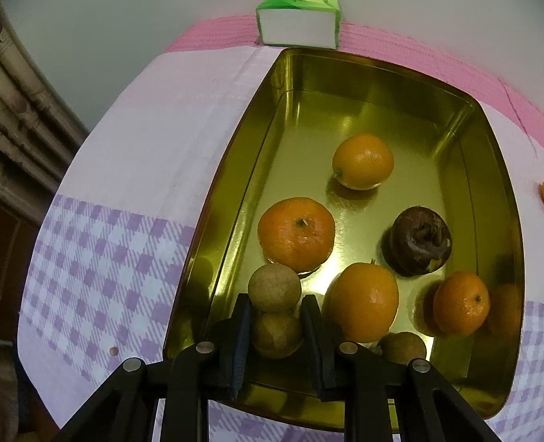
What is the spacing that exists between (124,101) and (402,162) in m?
0.31

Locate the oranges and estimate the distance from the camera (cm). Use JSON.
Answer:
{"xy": [296, 233], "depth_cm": 11.4}

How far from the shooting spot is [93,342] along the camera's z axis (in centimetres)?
12.6

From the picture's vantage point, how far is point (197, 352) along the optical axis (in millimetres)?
70

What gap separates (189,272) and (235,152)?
6.6 cm

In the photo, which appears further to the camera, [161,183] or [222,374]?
[161,183]

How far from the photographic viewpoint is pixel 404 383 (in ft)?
0.19

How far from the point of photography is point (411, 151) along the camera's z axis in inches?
6.61

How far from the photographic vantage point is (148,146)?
0.19 metres

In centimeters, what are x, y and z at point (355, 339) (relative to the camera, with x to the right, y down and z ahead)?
(4.0, 5.6, 10.2)

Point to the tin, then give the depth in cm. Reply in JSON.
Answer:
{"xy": [468, 136], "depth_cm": 15.3}

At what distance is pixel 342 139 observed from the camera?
0.17m

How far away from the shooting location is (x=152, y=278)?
5.57 inches

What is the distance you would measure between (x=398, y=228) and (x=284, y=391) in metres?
0.11

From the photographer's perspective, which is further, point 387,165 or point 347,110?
point 347,110

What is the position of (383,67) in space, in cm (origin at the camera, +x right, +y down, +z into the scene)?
(9.0, -12.7, 15.4)

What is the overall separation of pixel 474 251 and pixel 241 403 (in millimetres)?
177

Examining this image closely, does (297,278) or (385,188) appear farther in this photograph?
(385,188)

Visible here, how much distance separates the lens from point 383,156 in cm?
13.3
